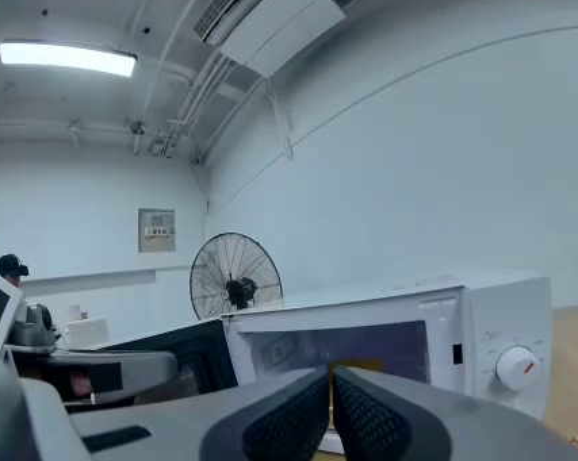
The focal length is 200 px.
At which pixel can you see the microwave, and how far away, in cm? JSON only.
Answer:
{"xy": [437, 330], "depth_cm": 15.8}

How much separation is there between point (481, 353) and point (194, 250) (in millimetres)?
3209

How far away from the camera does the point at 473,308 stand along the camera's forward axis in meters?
0.134

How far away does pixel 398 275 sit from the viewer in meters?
0.972

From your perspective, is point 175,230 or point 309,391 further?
point 175,230

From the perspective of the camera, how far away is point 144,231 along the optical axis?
2.577 metres

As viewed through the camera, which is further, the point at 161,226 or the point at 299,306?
the point at 161,226

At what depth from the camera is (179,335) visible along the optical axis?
254mm

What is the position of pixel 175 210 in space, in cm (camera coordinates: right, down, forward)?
(-163.7, -33.0, 291.4)

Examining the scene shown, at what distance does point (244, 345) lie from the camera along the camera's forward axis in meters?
0.311

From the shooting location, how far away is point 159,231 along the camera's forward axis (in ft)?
8.856

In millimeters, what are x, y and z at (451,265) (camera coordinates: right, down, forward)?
(772, 141, 779)

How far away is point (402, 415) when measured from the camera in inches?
1.70

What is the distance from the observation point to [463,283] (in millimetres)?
154

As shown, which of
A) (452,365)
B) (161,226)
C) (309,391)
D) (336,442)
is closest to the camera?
(309,391)

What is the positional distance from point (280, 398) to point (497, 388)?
21.1cm

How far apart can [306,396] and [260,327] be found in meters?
0.226

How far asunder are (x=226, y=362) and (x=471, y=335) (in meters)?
0.340
